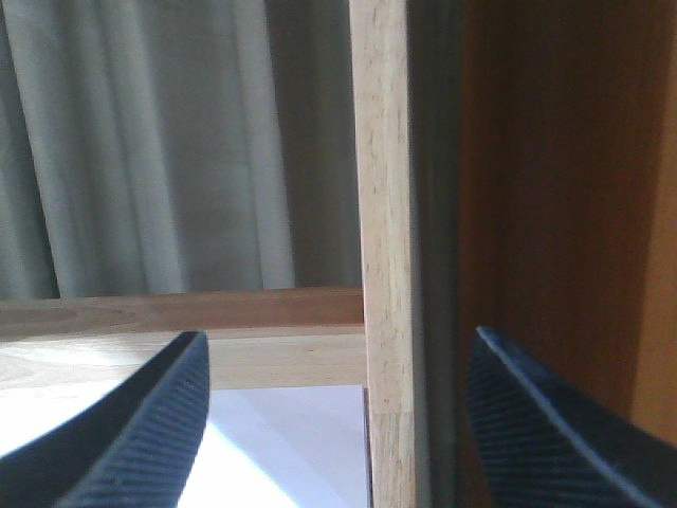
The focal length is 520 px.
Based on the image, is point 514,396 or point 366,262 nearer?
point 514,396

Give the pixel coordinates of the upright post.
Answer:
(381, 212)

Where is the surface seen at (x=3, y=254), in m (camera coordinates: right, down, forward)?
(-0.373, 0.019, 0.587)

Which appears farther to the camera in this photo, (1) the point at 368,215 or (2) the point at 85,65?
(2) the point at 85,65

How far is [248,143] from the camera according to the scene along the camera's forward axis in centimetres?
55.4

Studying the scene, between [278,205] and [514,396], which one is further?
[278,205]

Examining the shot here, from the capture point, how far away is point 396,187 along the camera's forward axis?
152 millimetres

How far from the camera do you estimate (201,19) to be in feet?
1.766

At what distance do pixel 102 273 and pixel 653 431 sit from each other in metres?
0.544

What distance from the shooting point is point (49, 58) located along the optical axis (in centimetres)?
53.5

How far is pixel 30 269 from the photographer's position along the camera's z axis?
587mm

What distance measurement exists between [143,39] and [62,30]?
0.260 ft

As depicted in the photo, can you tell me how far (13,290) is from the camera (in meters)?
0.589

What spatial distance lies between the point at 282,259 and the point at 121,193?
19.1 centimetres

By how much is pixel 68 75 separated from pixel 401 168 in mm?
516

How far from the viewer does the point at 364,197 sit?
152 millimetres

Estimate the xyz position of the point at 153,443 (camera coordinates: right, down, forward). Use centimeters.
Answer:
(-3.0, 3.4, 8.6)

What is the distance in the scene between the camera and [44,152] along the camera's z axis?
554mm
